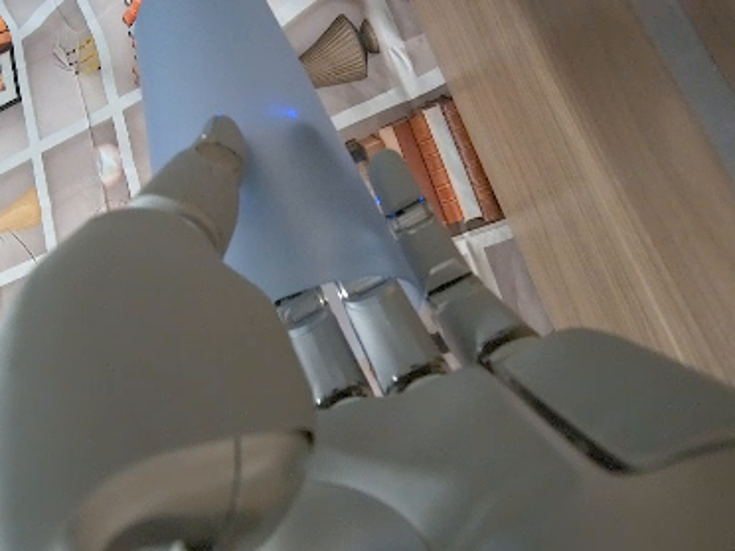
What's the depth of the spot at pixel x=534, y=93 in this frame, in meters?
0.327
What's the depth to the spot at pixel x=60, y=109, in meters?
0.553
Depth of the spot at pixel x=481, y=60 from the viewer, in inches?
15.4
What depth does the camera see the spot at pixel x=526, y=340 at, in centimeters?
10.6
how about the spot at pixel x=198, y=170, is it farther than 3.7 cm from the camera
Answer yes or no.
yes
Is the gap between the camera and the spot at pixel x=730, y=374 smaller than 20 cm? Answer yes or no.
no
